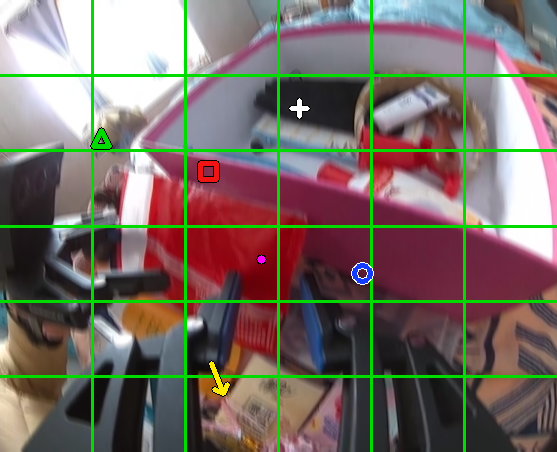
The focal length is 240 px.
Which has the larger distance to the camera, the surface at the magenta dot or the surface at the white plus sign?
surface at the white plus sign

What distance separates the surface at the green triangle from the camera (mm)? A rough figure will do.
1459

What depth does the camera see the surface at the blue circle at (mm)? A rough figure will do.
138

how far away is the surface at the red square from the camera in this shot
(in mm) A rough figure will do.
133

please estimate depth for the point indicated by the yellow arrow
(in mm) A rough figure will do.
131

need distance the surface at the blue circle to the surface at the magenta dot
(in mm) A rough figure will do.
64

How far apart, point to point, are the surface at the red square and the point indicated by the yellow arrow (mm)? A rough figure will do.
149

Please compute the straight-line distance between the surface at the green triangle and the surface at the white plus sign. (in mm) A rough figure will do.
2018

